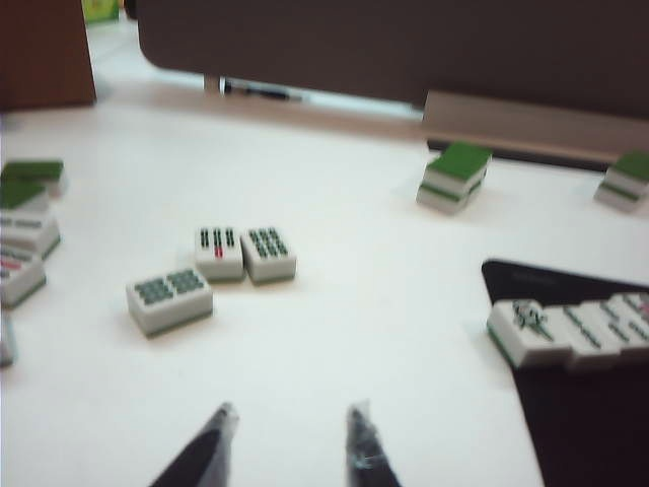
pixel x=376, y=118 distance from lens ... 28.3 in.
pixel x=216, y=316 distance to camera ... 12.1 in.
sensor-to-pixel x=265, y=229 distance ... 14.4 in.
